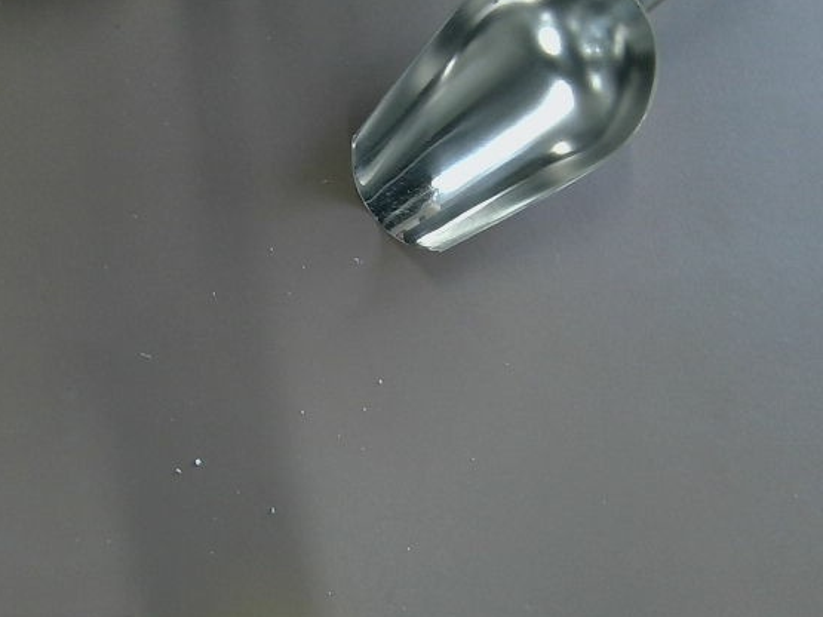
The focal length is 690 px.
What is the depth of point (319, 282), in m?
0.349
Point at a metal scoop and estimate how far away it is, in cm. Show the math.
Location: (513, 95)
Opposite edges: (465, 1), (614, 150)
Size in pixels = √((614 - 465)² + (150 - 1)²) = 211 px
Physical size ≈ 9.5 cm
Depth = focal length × physical size / size in pixels = 690 × 9.5 / 211 = 31.1 cm
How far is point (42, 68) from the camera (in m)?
0.350
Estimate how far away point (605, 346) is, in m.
0.346
